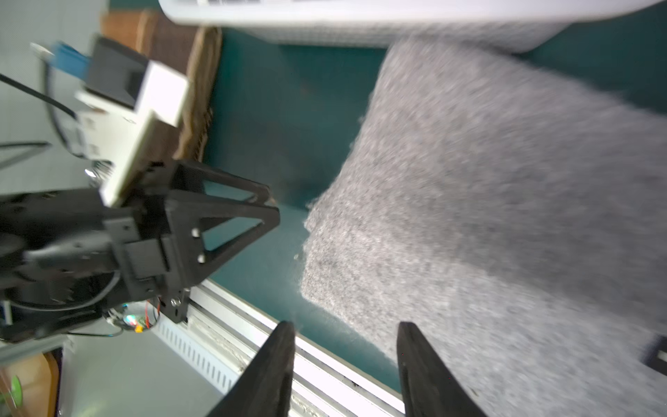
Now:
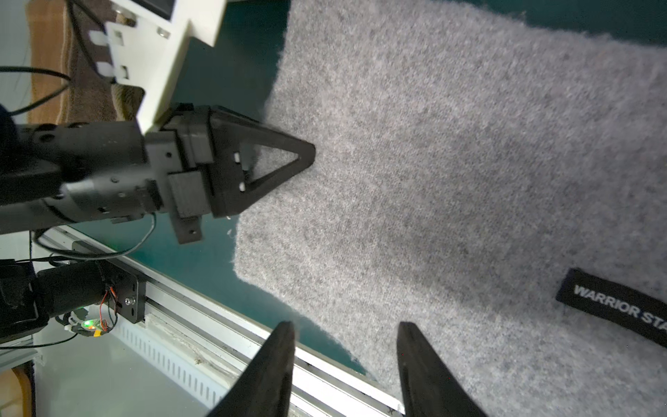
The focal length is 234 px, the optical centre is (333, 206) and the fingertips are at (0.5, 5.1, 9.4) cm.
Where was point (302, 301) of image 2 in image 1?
[370, 330]
